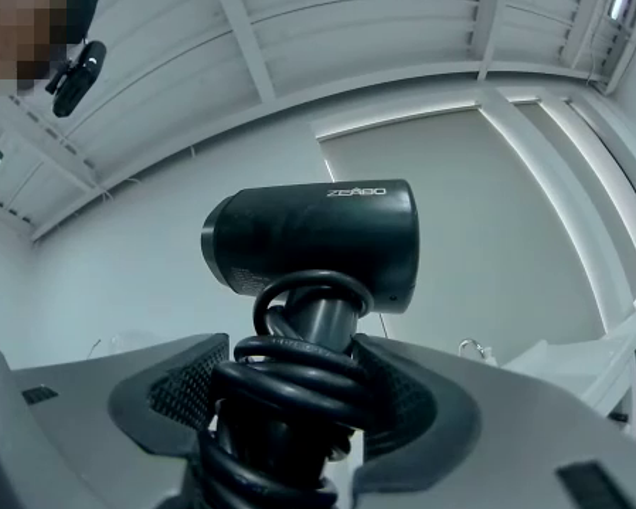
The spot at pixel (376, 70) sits 1.250 m from the camera.
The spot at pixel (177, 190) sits 1.340 m from the camera.
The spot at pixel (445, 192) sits 1.318 m from the camera.
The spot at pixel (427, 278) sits 1.175 m from the camera.
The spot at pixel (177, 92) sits 1.067 m from the camera.
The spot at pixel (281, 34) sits 0.966 m from the camera.
